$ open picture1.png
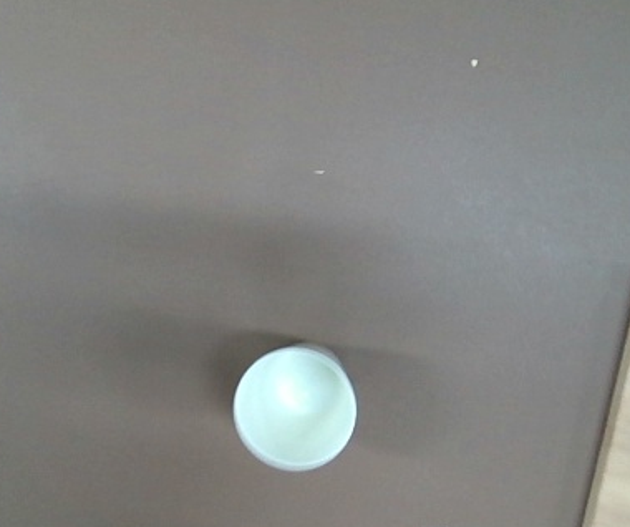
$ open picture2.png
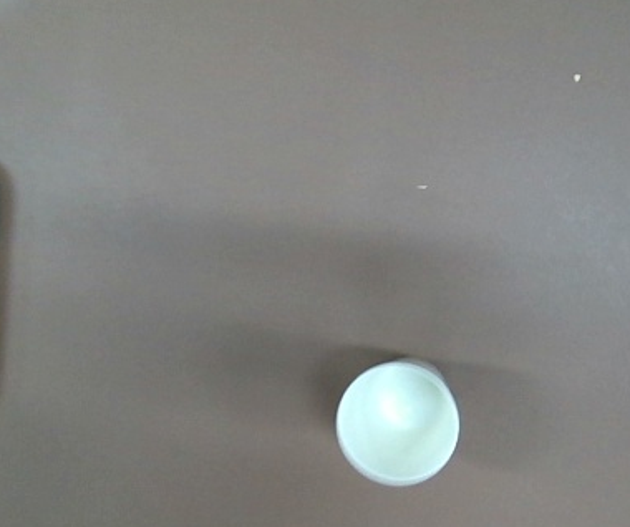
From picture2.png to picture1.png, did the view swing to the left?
No
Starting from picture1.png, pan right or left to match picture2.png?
Left
